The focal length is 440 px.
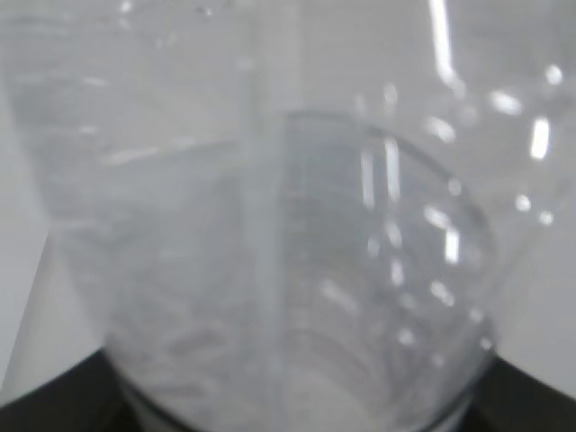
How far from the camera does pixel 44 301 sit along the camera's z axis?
47.0 centimetres

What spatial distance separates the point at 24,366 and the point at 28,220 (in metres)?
0.146

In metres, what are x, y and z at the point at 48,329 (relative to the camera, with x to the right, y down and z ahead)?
(-0.248, 0.133, 0.456)

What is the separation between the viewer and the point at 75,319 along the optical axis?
0.460m

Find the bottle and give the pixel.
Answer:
[271, 226]

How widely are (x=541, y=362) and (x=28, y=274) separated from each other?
18.61 inches

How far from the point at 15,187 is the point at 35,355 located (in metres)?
0.168

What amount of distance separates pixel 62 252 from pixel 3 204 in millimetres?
89

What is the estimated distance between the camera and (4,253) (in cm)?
42.4

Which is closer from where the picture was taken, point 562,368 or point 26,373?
point 562,368

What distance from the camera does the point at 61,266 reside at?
0.488m

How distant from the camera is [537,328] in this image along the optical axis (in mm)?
312

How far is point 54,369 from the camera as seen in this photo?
17.28 inches

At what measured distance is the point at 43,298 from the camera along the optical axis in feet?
1.548

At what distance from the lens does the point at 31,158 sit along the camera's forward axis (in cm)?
45.7

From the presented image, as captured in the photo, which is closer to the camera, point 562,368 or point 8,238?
point 562,368

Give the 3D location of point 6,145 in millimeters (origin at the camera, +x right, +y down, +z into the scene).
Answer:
(-274, -53, 431)
